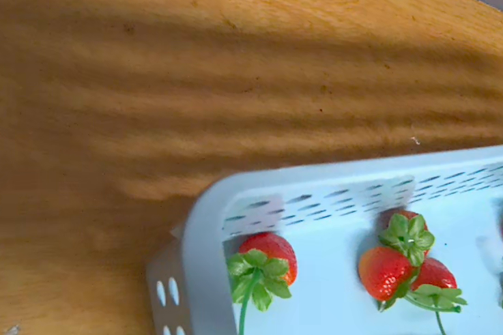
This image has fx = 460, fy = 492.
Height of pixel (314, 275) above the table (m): 0.000
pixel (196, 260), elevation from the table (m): 0.084
